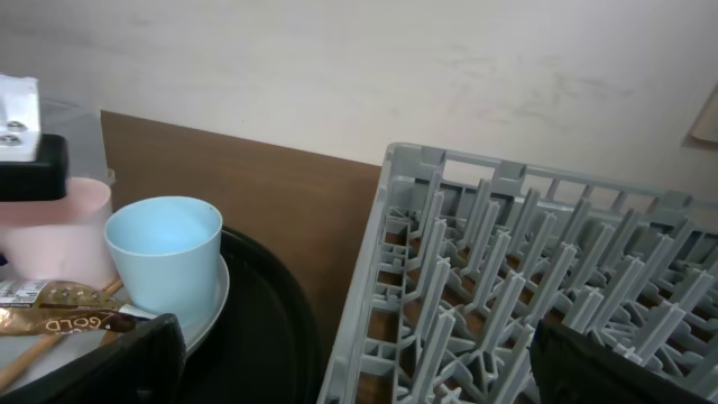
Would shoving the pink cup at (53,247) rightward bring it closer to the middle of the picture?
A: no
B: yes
B: yes
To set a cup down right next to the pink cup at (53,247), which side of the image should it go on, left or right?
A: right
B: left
B: left
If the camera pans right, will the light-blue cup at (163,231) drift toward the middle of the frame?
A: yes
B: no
B: no
